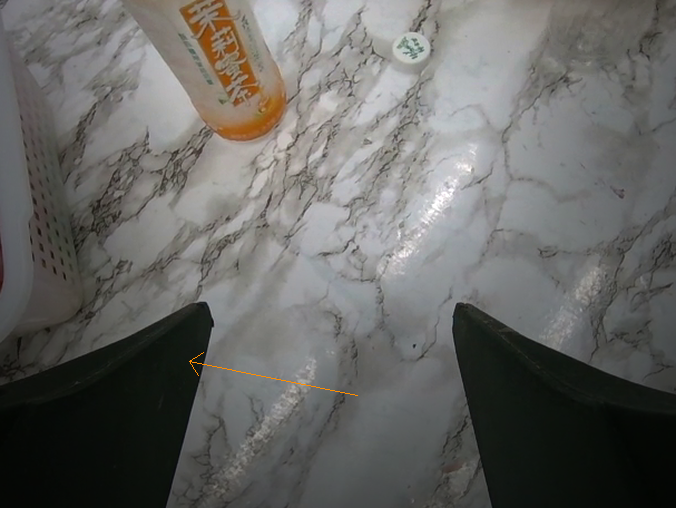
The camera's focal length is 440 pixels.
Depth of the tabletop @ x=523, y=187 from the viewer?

about 0.309 metres

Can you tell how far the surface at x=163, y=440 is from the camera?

about 0.111 metres

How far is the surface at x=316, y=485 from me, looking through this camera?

about 0.273 metres

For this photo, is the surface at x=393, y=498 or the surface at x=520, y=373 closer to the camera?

the surface at x=520, y=373

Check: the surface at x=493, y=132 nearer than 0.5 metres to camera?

yes

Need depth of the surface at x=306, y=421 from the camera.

about 0.283 metres

